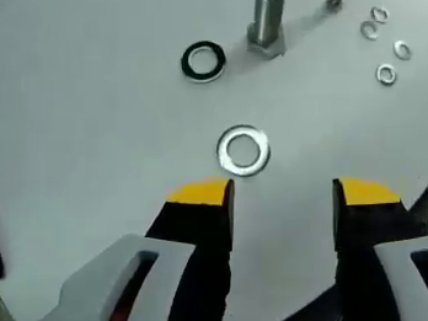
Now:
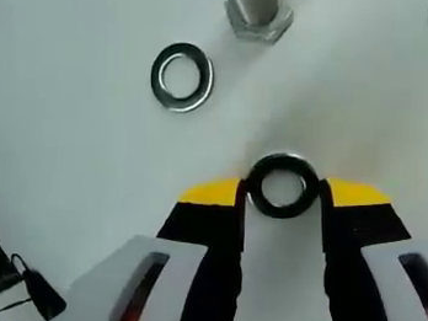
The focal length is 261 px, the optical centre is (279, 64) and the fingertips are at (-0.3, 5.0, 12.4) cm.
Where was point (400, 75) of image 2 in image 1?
[346, 103]
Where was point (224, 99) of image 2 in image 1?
[228, 84]
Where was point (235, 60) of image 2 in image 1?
[242, 62]
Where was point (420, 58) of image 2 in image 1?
[363, 98]
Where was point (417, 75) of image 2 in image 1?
[359, 107]
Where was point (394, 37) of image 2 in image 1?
[347, 79]
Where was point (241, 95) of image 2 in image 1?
[239, 84]
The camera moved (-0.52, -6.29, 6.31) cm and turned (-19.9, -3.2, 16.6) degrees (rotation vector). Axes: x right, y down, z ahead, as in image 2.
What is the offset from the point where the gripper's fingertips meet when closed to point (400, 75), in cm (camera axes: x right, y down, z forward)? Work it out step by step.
Match in image 1: (346, 103)
Lens distortion: significant, but it mostly cancels in the depth
With the camera's turn undone = (346, 103) rotated by (19.9, 3.2, -16.6) degrees = (359, -12)
Parallax in y = -12 − 75 = -87 px
Pixels from centre = -12 − 64 = -76 px
Depth = (focal length × move down − pixels from centre × move ahead) ÷ parallax = (261 × (-6.29) − (-76) × 6.31) ÷ (-87) = (-1641.69 − (-479.56)) ÷ (-87) = -1162.13 ÷ (-87) = 13.4 cm
Right of the camera ≈ 6.8 cm
Down from the camera ≈ 0.6 cm
Offset = (right, down, depth) − fingertips = (6.8, 0.6, 13.4) − (-0.3, 5.0, 12.4) = (7.1, -4.4, 1.0) cm
Between the fingers? no
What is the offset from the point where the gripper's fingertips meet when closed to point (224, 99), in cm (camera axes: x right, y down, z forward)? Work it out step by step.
Match in image 1: (228, 84)
Lens distortion: small
With the camera's turn undone = (228, 84) rotated by (19.9, 3.2, -16.6) degrees = (236, 5)
Parallax in y = 5 − 99 = -94 px
Pixels from centre = 5 − 64 = -59 px
Depth = (focal length × move down − pixels from centre × move ahead) ÷ parallax = (261 × (-6.29) − (-59) × 6.31) ÷ (-94) = (-1641.69 − (-372.29)) ÷ (-94) = -1269.4 ÷ (-94) = 13.5 cm
Right of the camera = (x − centre x) × depth ÷ focal length = (224 − 279) × 13.5 ÷ 261 = -2.8 cm
Down from the camera = (y − centre y) × depth ÷ focal length = (99 − 64) × 13.5 ÷ 261 = 1.8 cm
Offset = (right, down, depth) − fingertips = (-2.8, 1.8, 13.5) − (-0.3, 5.0, 12.4) = (-2.5, -3.2, 1.1) cm
Between the fingers? no
